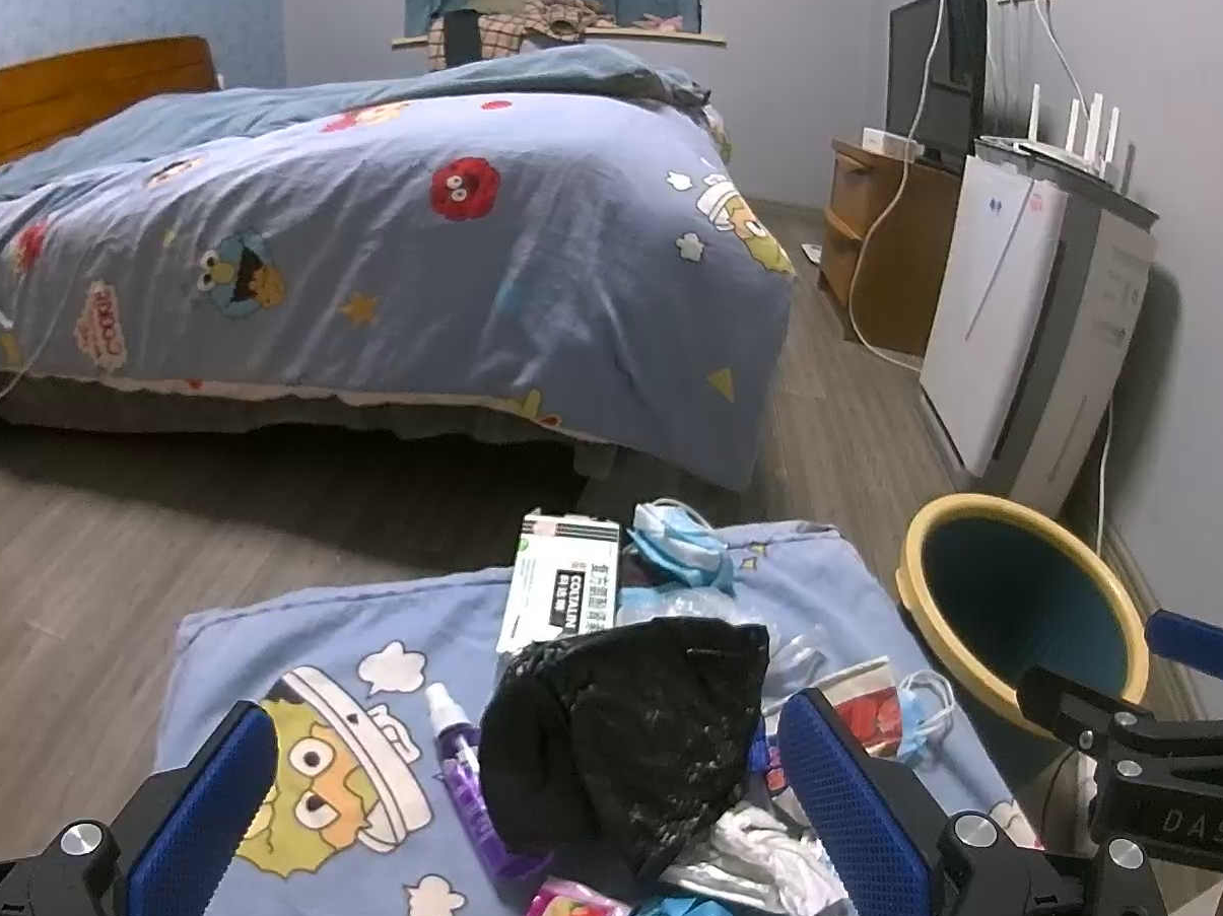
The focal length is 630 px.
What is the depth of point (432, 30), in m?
2.366
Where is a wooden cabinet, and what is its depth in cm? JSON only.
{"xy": [886, 256], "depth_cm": 122.5}
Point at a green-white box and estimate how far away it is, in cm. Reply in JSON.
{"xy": [561, 585], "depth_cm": 42.1}
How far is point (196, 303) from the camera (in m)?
0.735
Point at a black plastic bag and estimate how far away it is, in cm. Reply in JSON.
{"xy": [622, 743], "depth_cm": 27.4}
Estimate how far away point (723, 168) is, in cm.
63.2
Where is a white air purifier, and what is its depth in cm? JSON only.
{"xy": [1028, 327], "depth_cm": 68.8}
